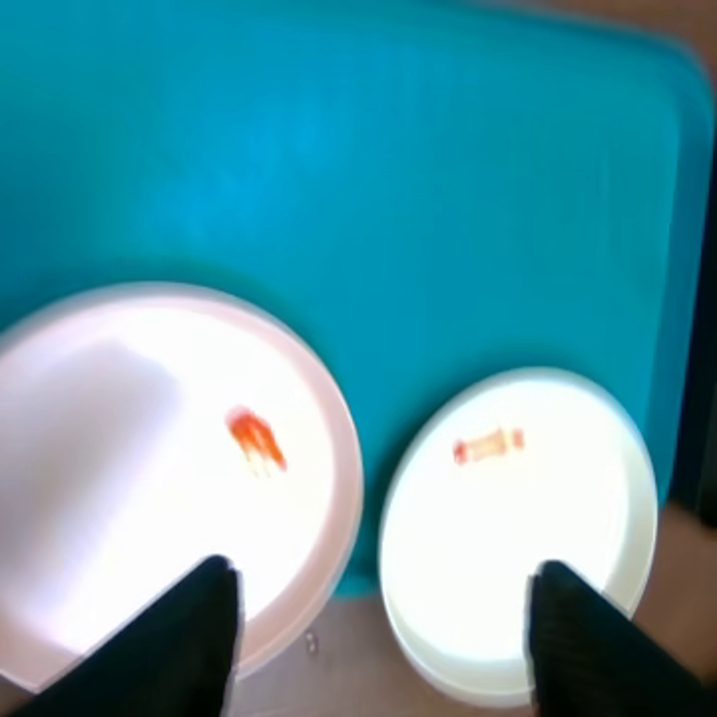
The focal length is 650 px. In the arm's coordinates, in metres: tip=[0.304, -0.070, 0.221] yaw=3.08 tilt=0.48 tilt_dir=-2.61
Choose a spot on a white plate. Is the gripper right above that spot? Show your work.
White plate: pixel (88, 484)
Where the gripper would land: (190, 347)
Offset right in the picture ≈ -0.046 m
Offset up in the picture ≈ -0.060 m
Picture right, in the arm's axes = (cos(yaw), sin(yaw)) = (cos(3.08), sin(3.08)) = (-0.998, 0.062)
Picture up, in the arm's axes = (-sin(yaw), cos(yaw)) = (-0.062, -0.998)
Move = offset right · picture right + offset up · picture up = -0.046 · (-0.998, 0.062) + (-0.060) · (-0.062, -0.998) = (0.050, 0.057) m
Goal = tip + move = (0.304, -0.070) + (0.050, 0.057) = (0.354, -0.013) m
Length of the move = √(0.050² + 0.057²) = 0.076 m
Lined up (within 0.02 m)? 0.076 ≥ 0.02, so no
